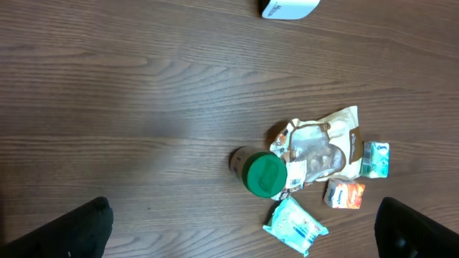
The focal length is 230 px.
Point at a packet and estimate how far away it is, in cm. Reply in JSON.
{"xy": [292, 226], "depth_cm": 43.8}
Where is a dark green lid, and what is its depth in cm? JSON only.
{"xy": [265, 168], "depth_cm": 34.0}
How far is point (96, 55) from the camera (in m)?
0.335
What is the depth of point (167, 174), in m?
0.379
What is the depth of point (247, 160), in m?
0.349
